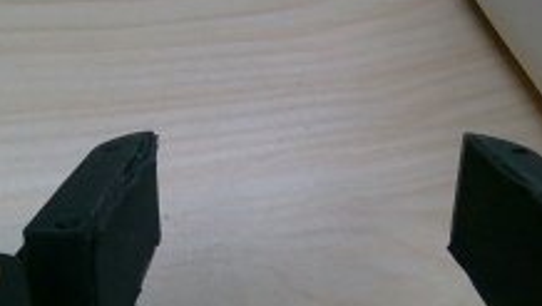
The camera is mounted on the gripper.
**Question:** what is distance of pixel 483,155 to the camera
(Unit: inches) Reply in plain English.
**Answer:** The camera is 3.7 in from pixel 483,155.

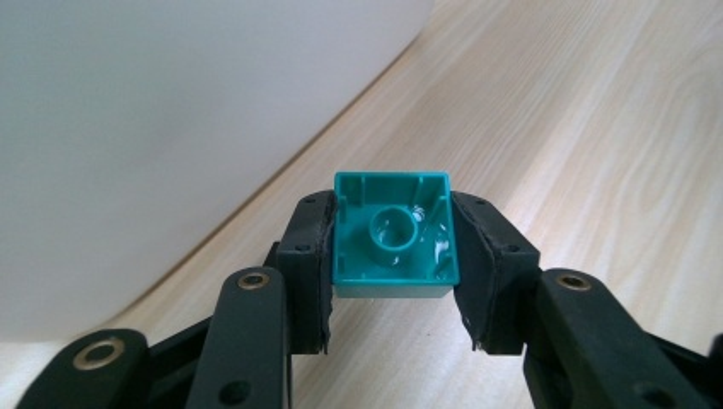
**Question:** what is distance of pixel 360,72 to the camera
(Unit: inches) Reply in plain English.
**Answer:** The camera is 6.4 in from pixel 360,72.

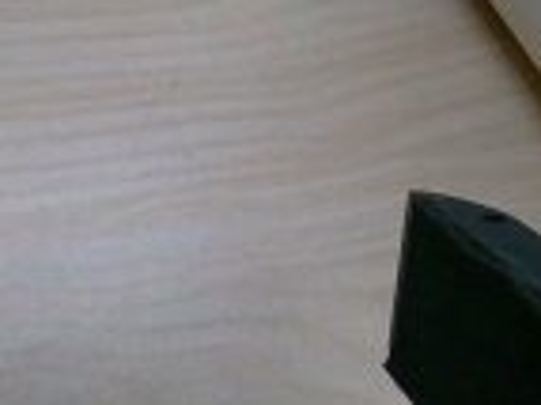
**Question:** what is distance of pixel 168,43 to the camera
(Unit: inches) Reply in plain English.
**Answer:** The camera is 7.6 in from pixel 168,43.

